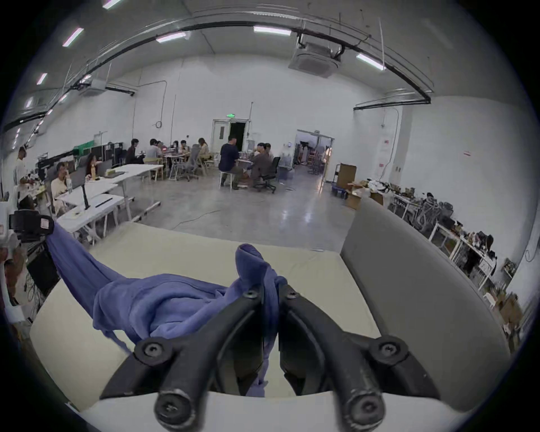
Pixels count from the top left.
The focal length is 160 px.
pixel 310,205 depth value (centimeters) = 383
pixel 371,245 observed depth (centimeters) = 85
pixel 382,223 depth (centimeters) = 78
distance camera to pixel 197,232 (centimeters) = 209
